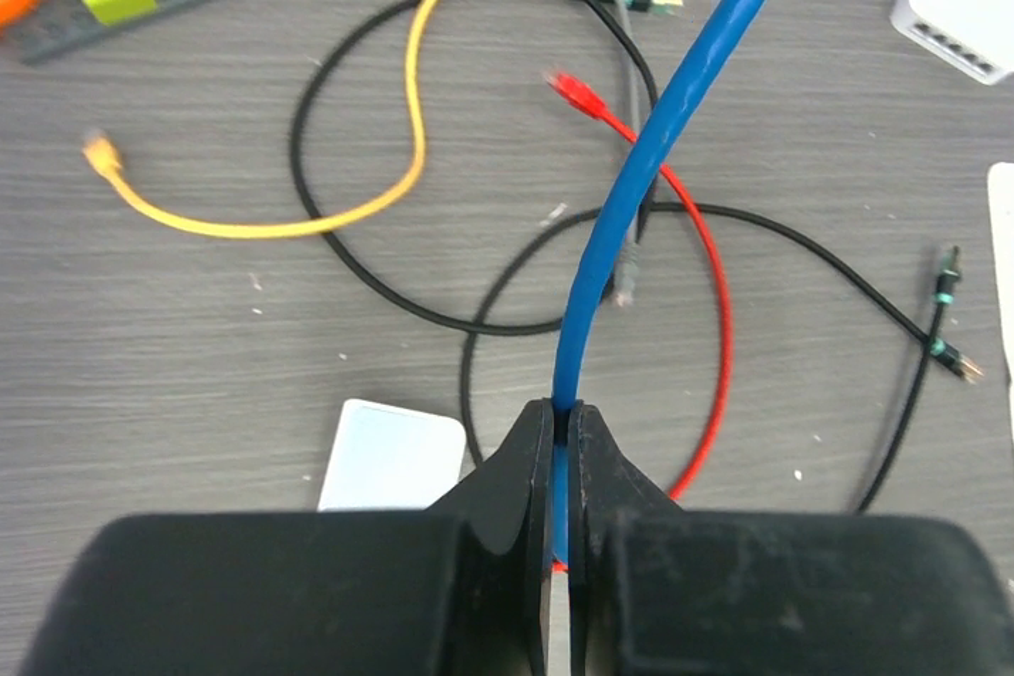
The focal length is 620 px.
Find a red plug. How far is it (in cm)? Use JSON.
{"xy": [565, 84], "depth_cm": 37.1}
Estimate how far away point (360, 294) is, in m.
0.373
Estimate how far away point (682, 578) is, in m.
0.035
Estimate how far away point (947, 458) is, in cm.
44.1
